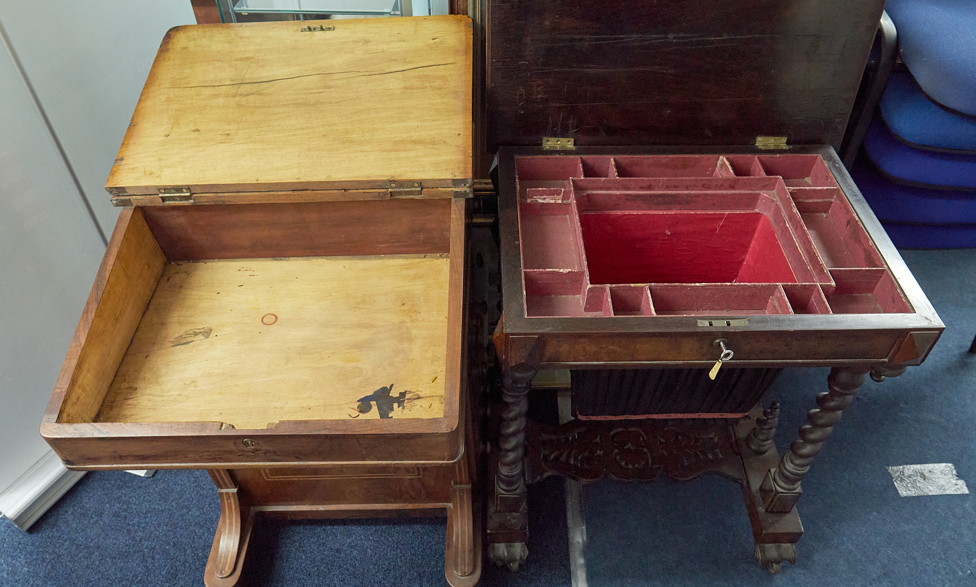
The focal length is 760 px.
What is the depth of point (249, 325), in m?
1.027
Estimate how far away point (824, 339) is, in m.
0.906
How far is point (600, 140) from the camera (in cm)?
113.9
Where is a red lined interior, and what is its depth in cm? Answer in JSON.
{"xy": [695, 239], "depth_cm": 113.5}
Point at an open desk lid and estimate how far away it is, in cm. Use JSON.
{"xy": [305, 109], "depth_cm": 108.0}
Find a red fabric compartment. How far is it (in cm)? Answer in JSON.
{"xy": [683, 247], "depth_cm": 115.3}
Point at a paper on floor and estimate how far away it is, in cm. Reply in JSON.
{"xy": [927, 479], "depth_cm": 135.7}
